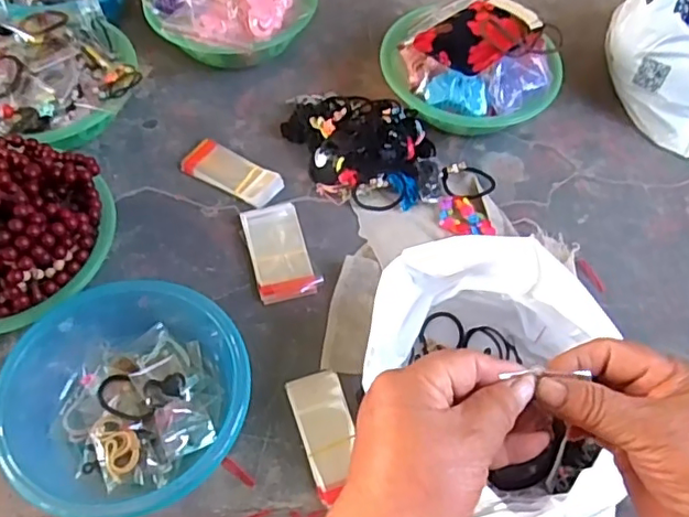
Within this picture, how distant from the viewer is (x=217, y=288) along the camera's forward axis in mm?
721

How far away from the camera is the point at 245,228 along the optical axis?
2.457 feet

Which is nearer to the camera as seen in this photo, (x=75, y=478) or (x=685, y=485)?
(x=685, y=485)

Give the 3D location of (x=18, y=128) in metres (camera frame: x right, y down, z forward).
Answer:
(-0.386, -0.153, 0.749)

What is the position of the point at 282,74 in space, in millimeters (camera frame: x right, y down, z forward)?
(-90, -268, 915)

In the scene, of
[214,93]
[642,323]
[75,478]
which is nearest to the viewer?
[75,478]

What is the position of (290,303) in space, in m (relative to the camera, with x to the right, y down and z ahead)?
(-0.062, 0.052, 0.707)

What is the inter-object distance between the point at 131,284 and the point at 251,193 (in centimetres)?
18.6

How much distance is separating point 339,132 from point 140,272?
0.294 meters

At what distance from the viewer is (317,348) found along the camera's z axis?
677mm

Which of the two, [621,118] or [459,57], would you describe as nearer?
[459,57]

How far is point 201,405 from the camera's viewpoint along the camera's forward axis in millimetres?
623

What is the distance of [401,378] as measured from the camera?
27.5 cm

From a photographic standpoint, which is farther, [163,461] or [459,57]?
[459,57]

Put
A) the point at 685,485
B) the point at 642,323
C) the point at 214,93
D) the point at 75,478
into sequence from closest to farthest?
1. the point at 685,485
2. the point at 75,478
3. the point at 642,323
4. the point at 214,93

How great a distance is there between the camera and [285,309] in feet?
2.309

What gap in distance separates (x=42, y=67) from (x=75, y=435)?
1.475 feet

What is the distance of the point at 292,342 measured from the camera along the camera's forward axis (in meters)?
0.684

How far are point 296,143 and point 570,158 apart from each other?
0.375m

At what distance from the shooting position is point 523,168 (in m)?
0.830

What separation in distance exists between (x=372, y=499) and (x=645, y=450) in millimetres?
126

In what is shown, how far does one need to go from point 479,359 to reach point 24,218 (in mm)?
498

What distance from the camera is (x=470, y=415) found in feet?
0.876
